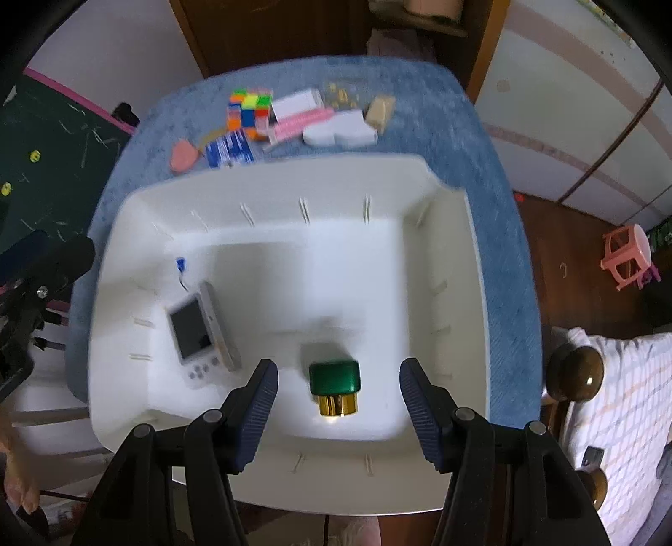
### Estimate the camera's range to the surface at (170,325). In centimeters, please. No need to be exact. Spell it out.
twenty centimetres

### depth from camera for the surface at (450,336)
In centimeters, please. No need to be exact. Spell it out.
eighteen centimetres

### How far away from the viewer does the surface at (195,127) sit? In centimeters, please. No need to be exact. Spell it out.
thirty-three centimetres

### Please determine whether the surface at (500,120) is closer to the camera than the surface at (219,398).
nope

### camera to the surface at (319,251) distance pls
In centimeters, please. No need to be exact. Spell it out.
twenty-four centimetres

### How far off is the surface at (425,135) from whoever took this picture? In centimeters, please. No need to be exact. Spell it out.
twenty-nine centimetres

